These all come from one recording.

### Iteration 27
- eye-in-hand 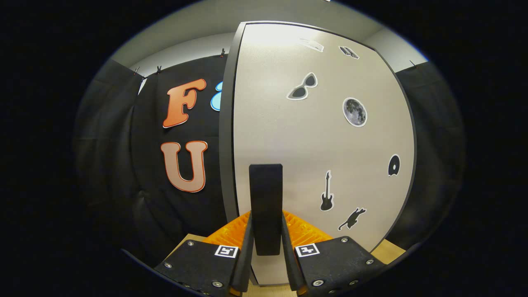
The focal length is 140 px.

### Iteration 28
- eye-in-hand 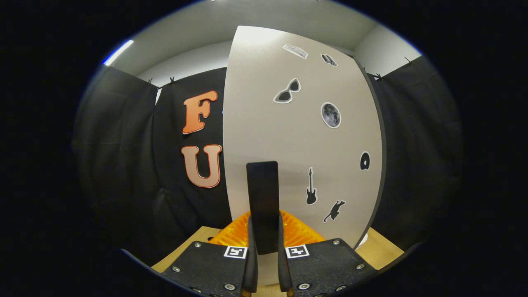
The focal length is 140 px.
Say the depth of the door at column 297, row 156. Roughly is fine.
Roughly 18 cm.

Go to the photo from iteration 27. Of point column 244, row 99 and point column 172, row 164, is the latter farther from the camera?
Yes

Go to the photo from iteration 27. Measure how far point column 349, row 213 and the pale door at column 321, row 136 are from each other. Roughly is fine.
Straight line: 15 cm.

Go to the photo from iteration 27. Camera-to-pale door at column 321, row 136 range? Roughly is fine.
Looks like 15 cm.

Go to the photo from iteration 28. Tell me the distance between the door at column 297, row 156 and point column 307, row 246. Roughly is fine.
Straight line: 13 cm.

